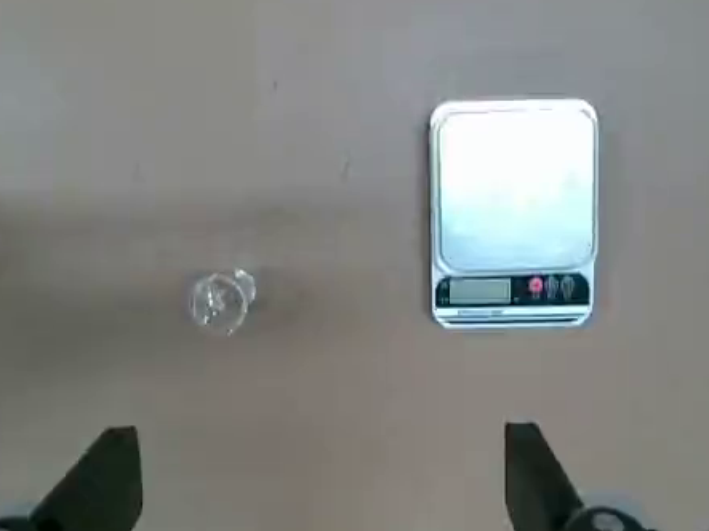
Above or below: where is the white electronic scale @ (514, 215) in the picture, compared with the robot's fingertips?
Above
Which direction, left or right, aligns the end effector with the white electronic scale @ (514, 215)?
Right
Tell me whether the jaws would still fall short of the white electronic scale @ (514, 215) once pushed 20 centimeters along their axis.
Yes
